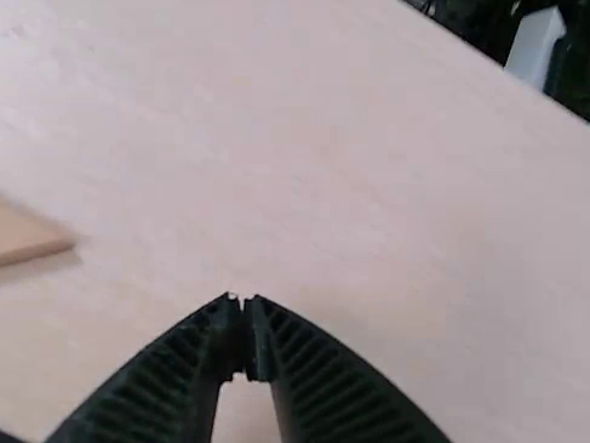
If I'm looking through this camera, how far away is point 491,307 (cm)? Around 19.1 centimeters.
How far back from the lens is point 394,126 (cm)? Around 19.8 centimeters.
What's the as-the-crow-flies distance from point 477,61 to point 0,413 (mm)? Around 200 millimeters.
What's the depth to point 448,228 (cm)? Around 19.3 centimeters.
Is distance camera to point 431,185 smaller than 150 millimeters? No.
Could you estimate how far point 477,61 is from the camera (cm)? Around 21.8 centimeters.
